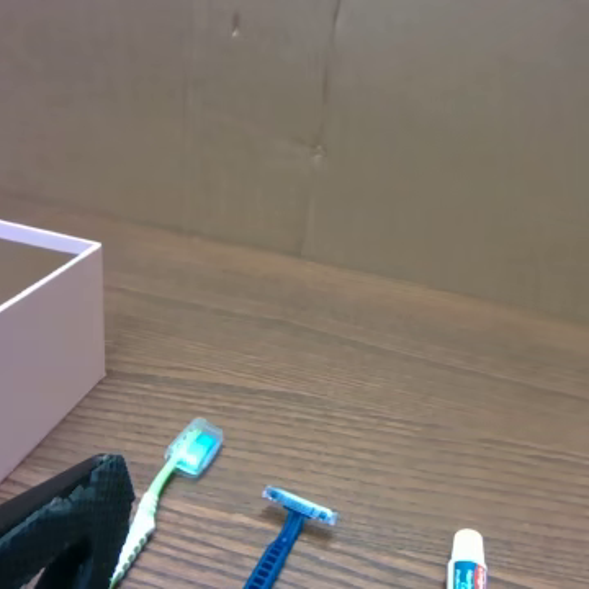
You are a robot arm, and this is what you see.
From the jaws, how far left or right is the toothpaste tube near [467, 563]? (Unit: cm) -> Right: 4.8 cm.
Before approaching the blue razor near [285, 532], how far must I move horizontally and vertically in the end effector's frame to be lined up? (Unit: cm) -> Left: 5.0 cm / down: 16.9 cm.
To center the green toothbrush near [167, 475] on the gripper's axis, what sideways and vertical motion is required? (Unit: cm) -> Left: 12.1 cm / down: 15.2 cm.
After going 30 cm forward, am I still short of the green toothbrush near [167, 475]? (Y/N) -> N.
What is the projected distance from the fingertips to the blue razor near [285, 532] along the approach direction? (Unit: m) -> 0.136 m.
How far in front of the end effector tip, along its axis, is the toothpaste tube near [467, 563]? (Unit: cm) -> 12.2 cm.
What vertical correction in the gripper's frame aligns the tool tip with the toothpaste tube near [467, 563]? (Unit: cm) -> Down: 17.4 cm.
